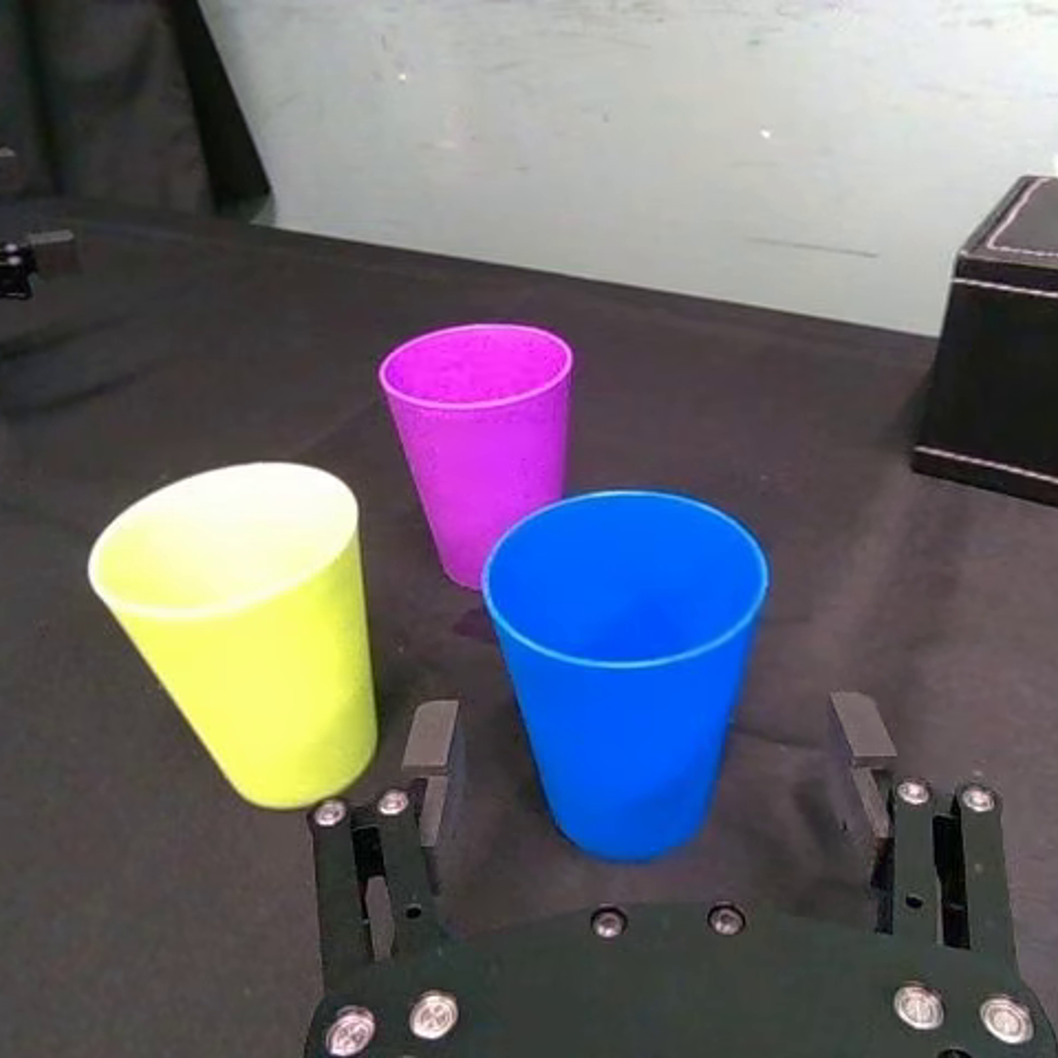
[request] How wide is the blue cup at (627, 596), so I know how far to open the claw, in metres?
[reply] 0.054 m
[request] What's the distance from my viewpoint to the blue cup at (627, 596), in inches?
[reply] 9.2 in
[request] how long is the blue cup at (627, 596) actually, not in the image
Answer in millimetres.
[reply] 89 mm
